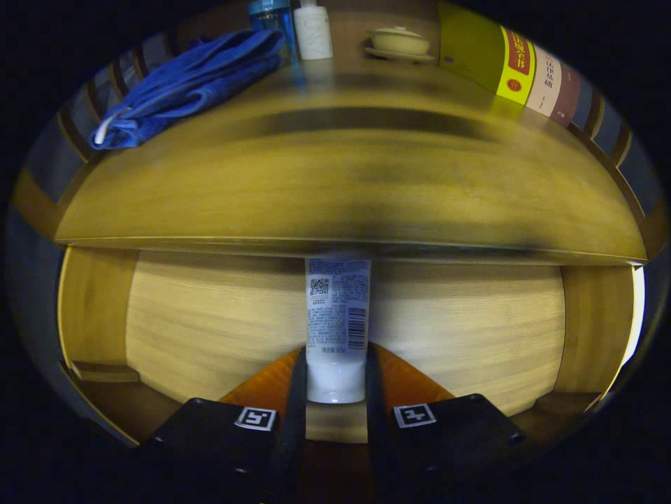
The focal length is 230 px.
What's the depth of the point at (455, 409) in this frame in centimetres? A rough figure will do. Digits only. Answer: 6
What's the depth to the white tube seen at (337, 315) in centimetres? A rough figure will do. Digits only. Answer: 12
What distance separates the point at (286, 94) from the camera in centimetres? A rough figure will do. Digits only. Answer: 13
